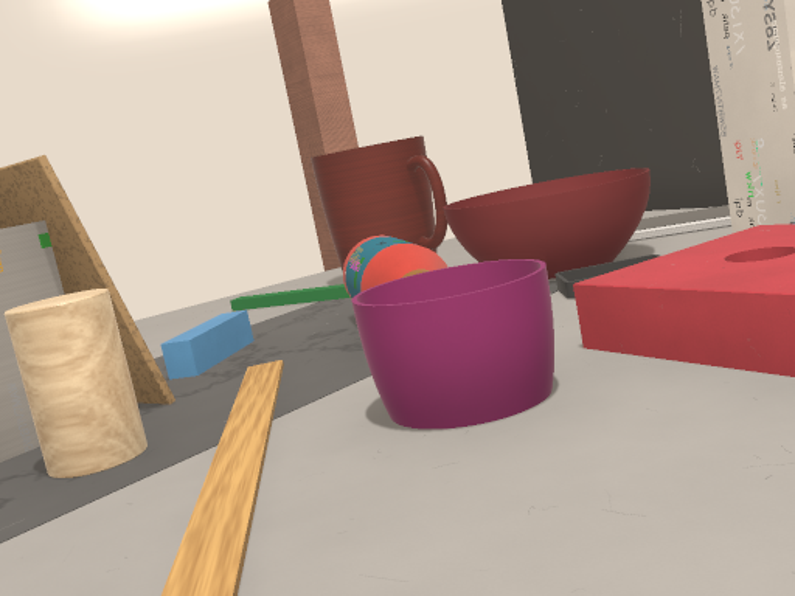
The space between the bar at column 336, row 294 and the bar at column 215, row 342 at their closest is 4.9 inches.
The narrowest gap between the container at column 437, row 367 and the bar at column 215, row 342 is 6.8 inches.
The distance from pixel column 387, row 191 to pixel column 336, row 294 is 3.7 inches.
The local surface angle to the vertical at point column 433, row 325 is 1°.
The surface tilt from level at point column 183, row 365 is 90°.
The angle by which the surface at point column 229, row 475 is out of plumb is 90°.
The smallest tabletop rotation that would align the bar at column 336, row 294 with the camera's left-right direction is 27°.
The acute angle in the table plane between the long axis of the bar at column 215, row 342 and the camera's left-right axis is 75°.
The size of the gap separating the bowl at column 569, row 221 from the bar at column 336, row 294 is 3.0 inches.
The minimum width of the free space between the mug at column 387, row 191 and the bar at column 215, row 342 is 6.4 inches.
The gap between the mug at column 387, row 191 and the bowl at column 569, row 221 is 0.9 inches.
